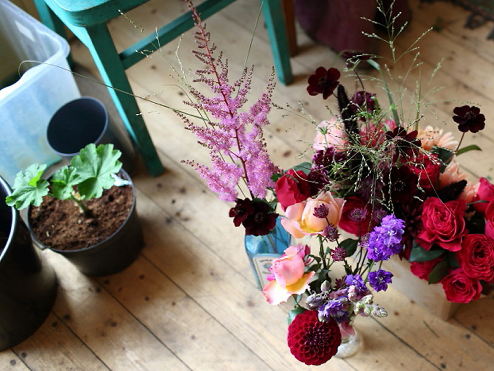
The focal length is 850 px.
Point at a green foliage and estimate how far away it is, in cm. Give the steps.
Location: (68, 178)
Endpoints: (5, 198), (119, 161)
Size in the image = √((119 - 5)² + (198 - 161)²) = 120 px
True size ≈ 16.7 cm
Depth = focal length × true size / size in the image = 850 × 16.7 / 120 = 118.3 cm
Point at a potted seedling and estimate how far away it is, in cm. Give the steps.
Location: (83, 209)
Endpoints: (31, 165), (136, 255)
Size in the image = √((136 - 31)² + (255 - 165)²) = 138 px
True size ≈ 20.8 cm
Depth = focal length × true size / size in the image = 850 × 20.8 / 138 = 128.1 cm
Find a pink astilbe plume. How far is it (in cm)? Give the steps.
Location: (229, 125)
Endpoints: (189, 2), (252, 197)
Size in the image = √((252 - 189)² + (197 - 2)²) = 205 px
True size ≈ 24.2 cm
Depth = focal length × true size / size in the image = 850 × 24.2 / 205 = 100.3 cm
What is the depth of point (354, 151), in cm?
105.7
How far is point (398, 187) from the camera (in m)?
1.056
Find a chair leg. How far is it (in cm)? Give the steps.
Location: (120, 92)
Endpoints: (90, 27), (158, 175)
Size in the image = √((158 - 90)² + (175 - 27)²) = 163 px
True size ≈ 23.8 cm
Depth = focal length × true size / size in the image = 850 × 23.8 / 163 = 124.1 cm
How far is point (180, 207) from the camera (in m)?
1.391
